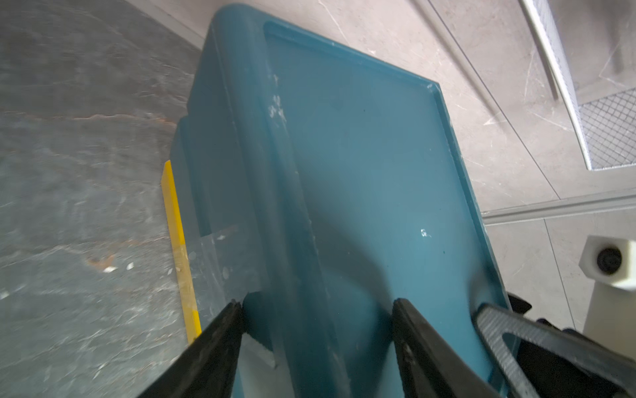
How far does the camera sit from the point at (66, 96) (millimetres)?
Roughly 210 mm
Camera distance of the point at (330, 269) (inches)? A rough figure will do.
Roughly 3 in
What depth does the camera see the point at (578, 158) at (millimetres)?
Roughly 450 mm
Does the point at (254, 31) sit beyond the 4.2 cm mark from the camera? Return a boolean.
True
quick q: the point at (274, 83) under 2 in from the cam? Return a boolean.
False
